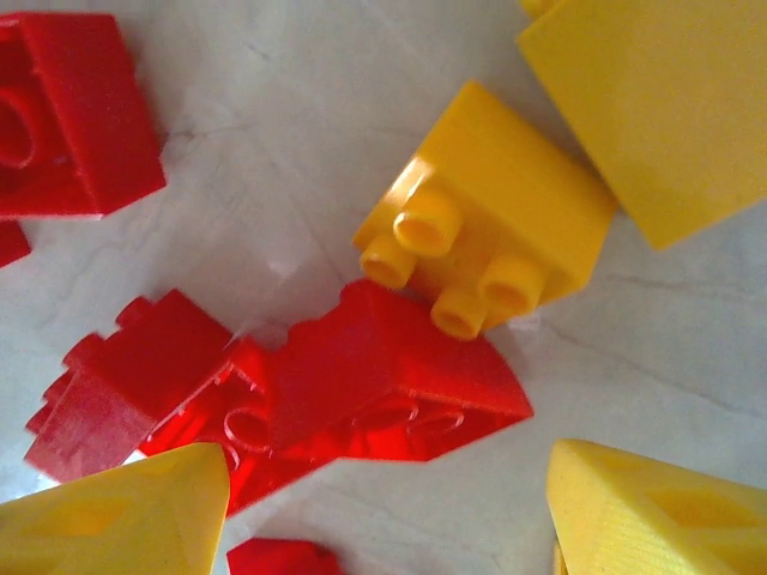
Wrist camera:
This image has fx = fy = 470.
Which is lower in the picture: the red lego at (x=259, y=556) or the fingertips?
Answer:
The red lego at (x=259, y=556) is lower in the picture.
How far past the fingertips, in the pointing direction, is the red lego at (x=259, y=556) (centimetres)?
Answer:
Still 4 centimetres.
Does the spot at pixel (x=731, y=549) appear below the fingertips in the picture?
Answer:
Yes.
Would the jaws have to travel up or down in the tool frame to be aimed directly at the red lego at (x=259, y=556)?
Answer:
It's down.
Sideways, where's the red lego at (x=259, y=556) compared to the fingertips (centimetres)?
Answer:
Something like 4 centimetres left.
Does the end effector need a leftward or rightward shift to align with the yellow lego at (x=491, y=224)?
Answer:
Right for the yellow lego at (x=491, y=224).
